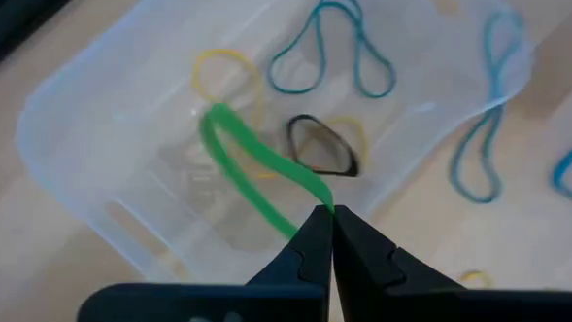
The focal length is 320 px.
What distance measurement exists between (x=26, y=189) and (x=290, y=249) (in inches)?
7.73

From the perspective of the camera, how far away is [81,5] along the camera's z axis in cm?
19.1

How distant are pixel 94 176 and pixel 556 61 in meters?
0.342

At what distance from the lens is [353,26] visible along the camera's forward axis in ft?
0.701

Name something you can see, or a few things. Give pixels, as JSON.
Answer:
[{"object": "green rubber band", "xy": [246, 171]}, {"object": "clear bin", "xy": [96, 182]}]

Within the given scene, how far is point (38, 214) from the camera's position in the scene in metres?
0.191

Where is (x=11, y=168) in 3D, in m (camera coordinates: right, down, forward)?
(-0.164, 0.005, 0.189)

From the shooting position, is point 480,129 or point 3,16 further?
point 480,129

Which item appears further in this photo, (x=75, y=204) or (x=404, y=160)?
(x=404, y=160)

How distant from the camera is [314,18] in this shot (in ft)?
0.687

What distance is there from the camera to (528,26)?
0.766ft

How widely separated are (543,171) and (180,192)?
272 mm

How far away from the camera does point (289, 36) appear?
0.208 m

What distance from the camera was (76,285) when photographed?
19.6 cm

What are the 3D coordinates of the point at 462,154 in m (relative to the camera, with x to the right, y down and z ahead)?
(0.131, -0.005, 0.229)

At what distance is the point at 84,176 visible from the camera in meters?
0.194

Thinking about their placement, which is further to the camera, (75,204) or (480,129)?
(480,129)

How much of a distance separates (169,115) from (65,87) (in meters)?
0.062
